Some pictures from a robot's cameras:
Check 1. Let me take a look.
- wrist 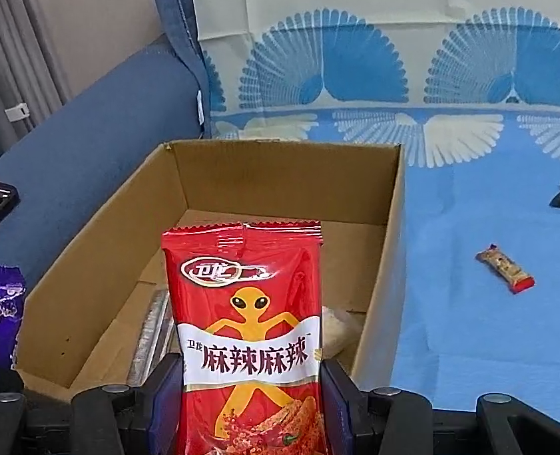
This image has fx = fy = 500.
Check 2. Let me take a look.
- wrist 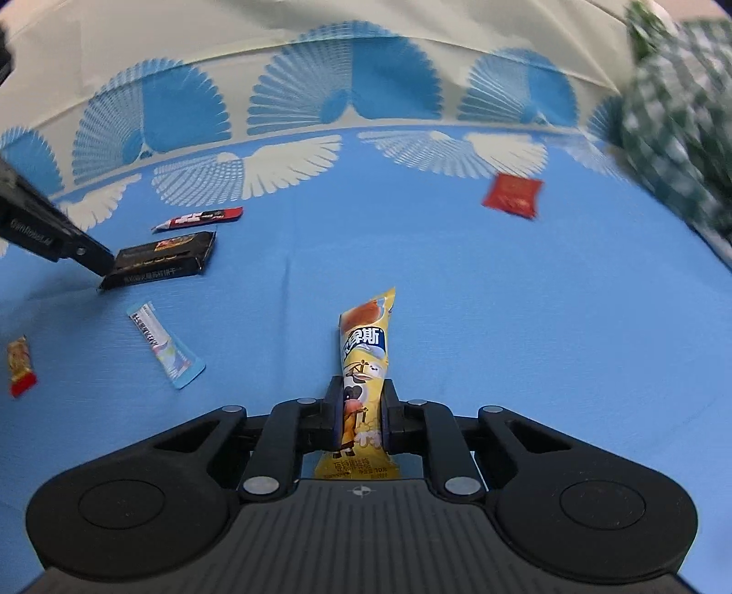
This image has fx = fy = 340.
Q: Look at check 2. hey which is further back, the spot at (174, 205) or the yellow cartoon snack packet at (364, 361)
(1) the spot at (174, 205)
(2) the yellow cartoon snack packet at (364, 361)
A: 1
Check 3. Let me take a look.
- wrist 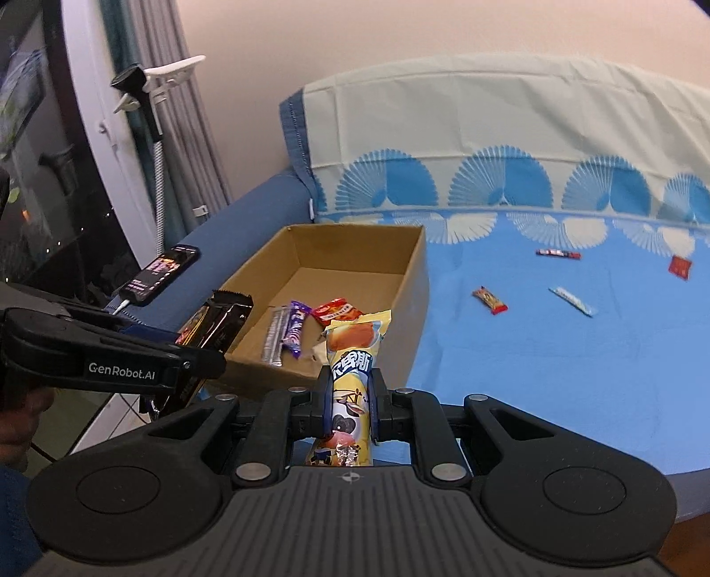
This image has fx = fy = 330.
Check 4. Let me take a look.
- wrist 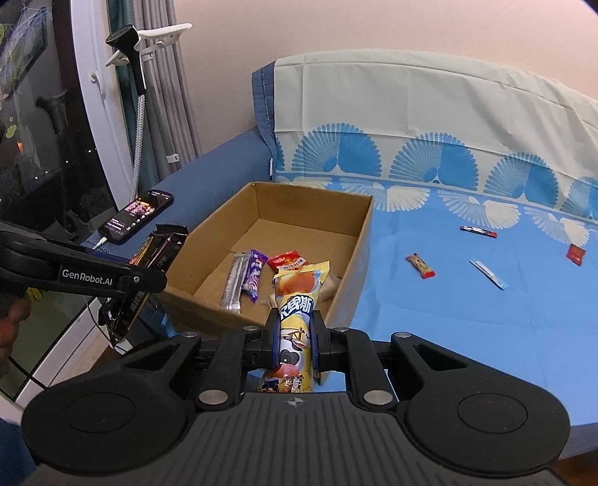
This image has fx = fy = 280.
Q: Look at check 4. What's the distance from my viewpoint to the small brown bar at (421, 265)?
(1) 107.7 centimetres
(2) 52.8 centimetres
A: 2
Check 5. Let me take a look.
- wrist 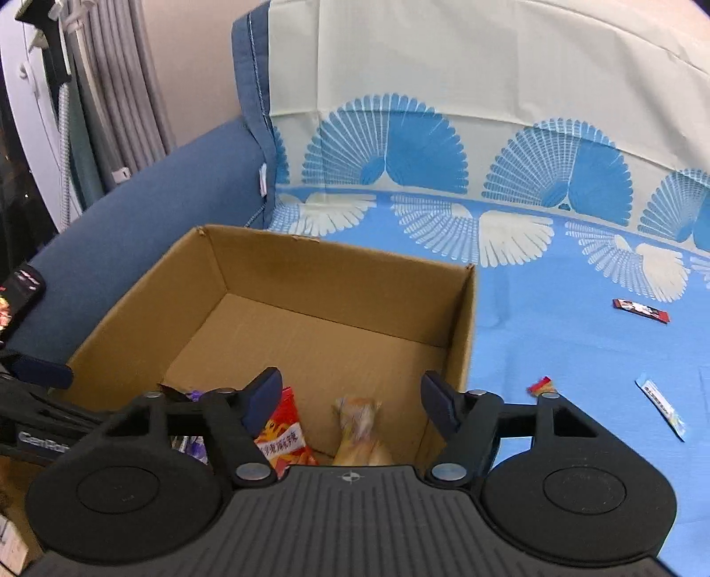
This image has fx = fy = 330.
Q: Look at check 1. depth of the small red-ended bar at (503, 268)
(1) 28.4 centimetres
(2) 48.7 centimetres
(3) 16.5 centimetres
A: 2
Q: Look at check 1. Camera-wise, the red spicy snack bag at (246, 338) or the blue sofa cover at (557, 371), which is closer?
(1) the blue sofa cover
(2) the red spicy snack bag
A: 2
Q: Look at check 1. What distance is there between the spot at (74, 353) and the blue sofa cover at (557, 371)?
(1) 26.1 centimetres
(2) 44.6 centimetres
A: 2
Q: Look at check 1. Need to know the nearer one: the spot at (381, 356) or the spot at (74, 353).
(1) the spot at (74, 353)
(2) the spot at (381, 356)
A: 2
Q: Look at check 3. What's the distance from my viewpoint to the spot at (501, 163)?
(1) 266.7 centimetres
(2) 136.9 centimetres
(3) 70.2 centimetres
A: 3
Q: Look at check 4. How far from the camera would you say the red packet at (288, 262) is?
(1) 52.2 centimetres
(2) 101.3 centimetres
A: 1
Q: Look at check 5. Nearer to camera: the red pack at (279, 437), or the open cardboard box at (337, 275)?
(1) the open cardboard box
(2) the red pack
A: 2
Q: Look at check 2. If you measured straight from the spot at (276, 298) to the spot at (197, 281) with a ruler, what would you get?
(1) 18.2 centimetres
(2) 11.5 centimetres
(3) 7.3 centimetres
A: 3
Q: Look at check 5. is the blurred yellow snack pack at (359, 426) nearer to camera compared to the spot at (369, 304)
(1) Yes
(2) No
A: 1
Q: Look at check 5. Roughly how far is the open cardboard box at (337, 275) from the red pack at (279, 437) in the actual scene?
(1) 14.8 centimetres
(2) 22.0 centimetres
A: 1
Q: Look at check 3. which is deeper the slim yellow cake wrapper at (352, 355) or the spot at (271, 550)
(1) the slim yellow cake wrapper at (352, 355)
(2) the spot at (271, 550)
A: 1
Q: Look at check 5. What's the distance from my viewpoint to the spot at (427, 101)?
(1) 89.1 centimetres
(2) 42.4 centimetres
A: 2
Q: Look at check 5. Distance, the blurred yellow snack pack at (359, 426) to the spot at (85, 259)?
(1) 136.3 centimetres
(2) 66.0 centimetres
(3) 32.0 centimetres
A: 3
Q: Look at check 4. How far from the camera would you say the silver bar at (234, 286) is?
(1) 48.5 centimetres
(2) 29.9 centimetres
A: 1
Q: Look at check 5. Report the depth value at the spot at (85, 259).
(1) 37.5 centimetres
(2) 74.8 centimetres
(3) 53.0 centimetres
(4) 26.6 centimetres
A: 4
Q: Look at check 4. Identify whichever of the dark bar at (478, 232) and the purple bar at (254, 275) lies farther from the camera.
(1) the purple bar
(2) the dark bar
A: 2
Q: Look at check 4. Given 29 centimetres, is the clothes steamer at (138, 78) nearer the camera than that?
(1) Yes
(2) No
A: 2
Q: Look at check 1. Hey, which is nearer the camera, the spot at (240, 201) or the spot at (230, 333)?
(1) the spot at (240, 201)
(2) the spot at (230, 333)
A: 2
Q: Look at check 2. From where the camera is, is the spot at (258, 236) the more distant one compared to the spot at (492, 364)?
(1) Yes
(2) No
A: 1
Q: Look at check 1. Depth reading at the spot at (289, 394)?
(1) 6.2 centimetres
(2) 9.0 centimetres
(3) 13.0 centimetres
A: 3
